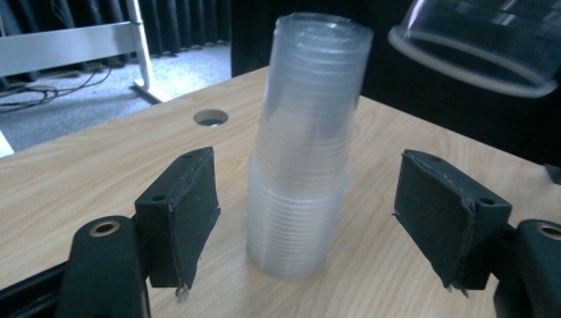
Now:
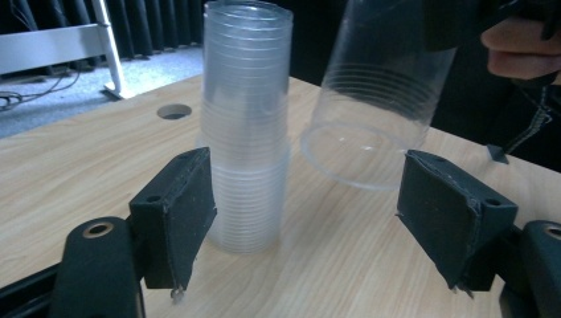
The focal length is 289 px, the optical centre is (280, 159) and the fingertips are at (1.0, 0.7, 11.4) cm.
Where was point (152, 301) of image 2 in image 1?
out of view
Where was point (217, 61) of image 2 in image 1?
[282, 82]
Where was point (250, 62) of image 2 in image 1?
[319, 87]
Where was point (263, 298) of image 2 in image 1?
out of view
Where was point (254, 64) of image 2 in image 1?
[323, 88]
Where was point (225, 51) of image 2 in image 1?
[293, 72]
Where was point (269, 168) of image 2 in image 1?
[326, 198]
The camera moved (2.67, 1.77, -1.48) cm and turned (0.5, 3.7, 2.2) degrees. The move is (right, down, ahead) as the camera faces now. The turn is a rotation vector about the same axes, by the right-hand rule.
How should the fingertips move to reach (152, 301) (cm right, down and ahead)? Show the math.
Same point in image 1: out of view, so can't triangulate
Estimated depth ≈ 20.8 cm
Right of the camera = (x − centre x) × depth ÷ focal length = (152 − 280) × 20.8 ÷ 289 = -9.2 cm
Down from the camera = (y − centre y) × depth ÷ focal length = (301 − 159) × 20.8 ÷ 289 = 10.2 cm
Offset = (right, down, depth) − fingertips = (-9.2, 10.2, 20.8) − (1.0, 0.7, 11.4) = (-10.2, 9.5, 9.4) cm
Would closing now pinch that exact spot? no
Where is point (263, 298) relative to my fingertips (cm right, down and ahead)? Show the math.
Same point in image 1: out of view, so can't triangulate
Estimated depth ≈ 21.8 cm
Right of the camera = (x − centre x) × depth ÷ focal length = (263 − 280) × 21.8 ÷ 289 = -1.3 cm
Down from the camera = (y − centre y) × depth ÷ focal length = (298 − 159) × 21.8 ÷ 289 = 10.5 cm
Offset = (right, down, depth) − fingertips = (-1.3, 10.5, 21.8) − (1.0, 0.7, 11.4) = (-2.3, 9.8, 10.4) cm
Would closing now pinch that exact spot? no
